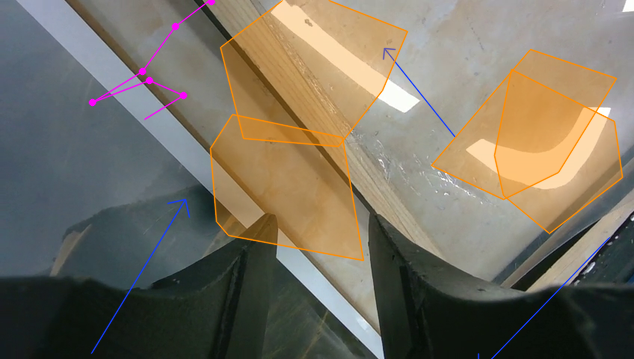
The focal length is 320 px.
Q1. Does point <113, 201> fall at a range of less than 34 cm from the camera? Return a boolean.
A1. true

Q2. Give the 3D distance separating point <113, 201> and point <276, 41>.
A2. 9.9 cm

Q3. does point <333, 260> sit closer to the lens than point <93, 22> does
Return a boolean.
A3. false

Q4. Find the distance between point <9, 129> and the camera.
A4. 12.2 cm

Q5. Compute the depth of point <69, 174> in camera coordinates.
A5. 13.3 cm

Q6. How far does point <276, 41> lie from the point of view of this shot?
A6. 12.9 cm

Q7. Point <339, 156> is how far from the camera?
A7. 15.2 cm

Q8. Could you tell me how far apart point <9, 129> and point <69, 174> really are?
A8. 2.5 cm

